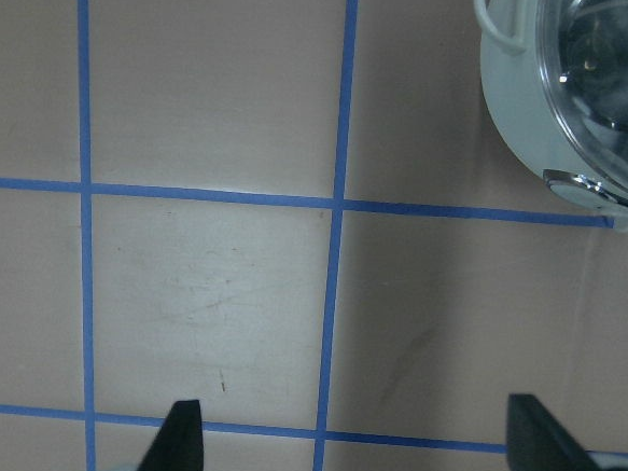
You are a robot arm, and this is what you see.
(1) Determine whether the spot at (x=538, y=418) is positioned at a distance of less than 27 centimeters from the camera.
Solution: yes
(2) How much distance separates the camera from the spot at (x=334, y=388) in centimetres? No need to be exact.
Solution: 50 centimeters
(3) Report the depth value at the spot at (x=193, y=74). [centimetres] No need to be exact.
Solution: 45 centimeters
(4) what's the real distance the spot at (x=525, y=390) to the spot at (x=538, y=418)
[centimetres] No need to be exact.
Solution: 41 centimeters
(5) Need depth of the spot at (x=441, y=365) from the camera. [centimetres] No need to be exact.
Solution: 49 centimeters
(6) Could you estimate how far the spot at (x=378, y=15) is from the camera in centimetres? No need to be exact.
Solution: 43 centimeters
